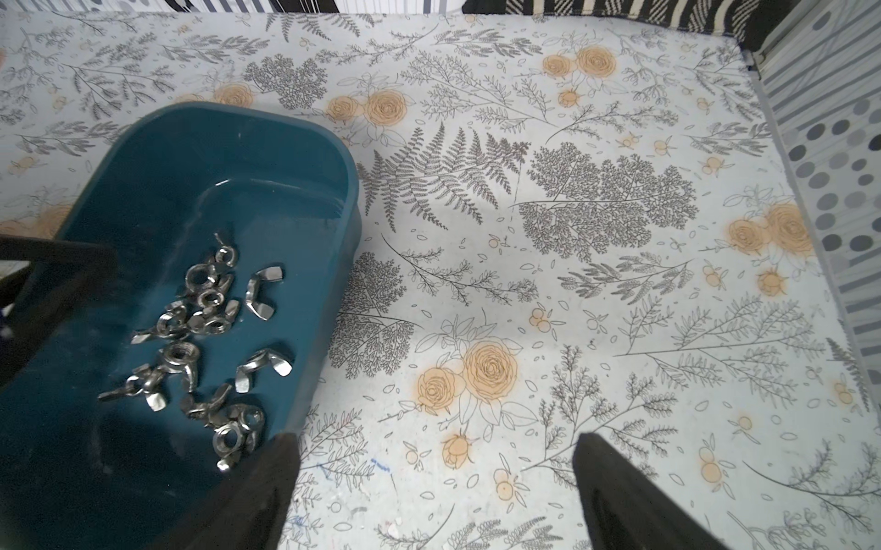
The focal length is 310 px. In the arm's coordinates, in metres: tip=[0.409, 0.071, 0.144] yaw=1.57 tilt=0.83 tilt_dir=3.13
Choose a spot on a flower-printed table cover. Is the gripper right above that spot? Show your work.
Flower-printed table cover: at (588, 283)
Going straight down, the gripper lands at: (436, 424)
Gap right in the picture ≈ 0.118 m
Gap up in the picture ≈ 0.096 m
Picture right, in the arm's axes = (cos(yaw), sin(yaw)) = (cos(1.57), sin(1.57)) = (0.001, 1.000)
Picture up, in the arm's axes = (-sin(yaw), cos(yaw)) = (-1.000, 0.001)
Move = gap right × picture right + gap up × picture up = 0.118 × (0.001, 1.000) + 0.096 × (-1.000, 0.001) = (-0.096, 0.118) m
New position = tip + move = (0.409, 0.071) + (-0.096, 0.118) = (0.313, 0.189) m
Length of the move = √((-0.096)² + 0.118²) = 0.152 m
Lined up (within 0.02 m)? 0.152 ≥ 0.02, so no
